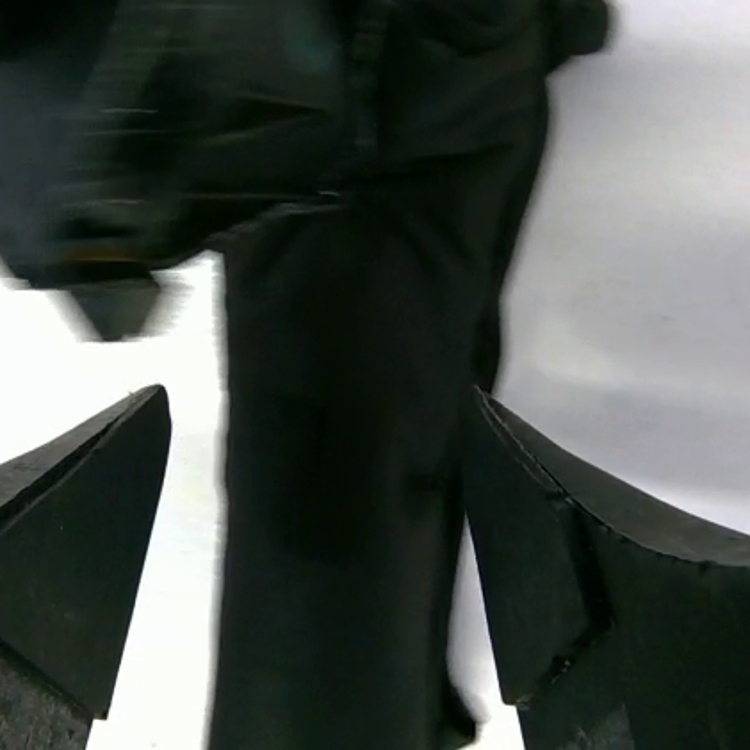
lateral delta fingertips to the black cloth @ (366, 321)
right 1.3 cm
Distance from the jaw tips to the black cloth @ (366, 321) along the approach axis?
about 3.1 cm
